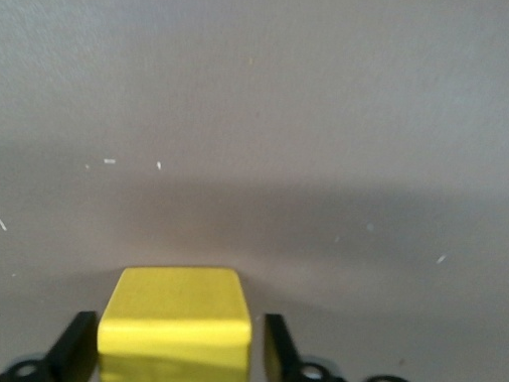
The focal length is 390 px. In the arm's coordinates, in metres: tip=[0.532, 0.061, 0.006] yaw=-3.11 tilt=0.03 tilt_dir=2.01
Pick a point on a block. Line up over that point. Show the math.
Block: at (174, 345)
Where the gripper would land: (183, 332)
Error right in the picture: about 0.000 m
Error up in the picture: about 0.017 m (measured parallel to the ground, though from here the point appears below the landing spot)
Picture right, in the arm's axes = (cos(yaw), sin(yaw)) = (cos(-3.11), sin(-3.11)) = (-1.000, -0.032)
Picture up, in the arm's axes = (-sin(yaw), cos(yaw)) = (0.032, -1.000)
Move = error right * picture right + error up * picture up = 0.000 * (-1.000, -0.032) + 0.017 * (0.032, -1.000) = (0.001, -0.017) m
Goal = tip + move = (0.532, 0.061) + (0.001, -0.017) = (0.533, 0.044) m
Length of the move = sqrt(0.001^2 + (-0.017)^2) = 0.017 m
Lined up before the move (within 0.02 m)? 0.017 < 0.02, so yes
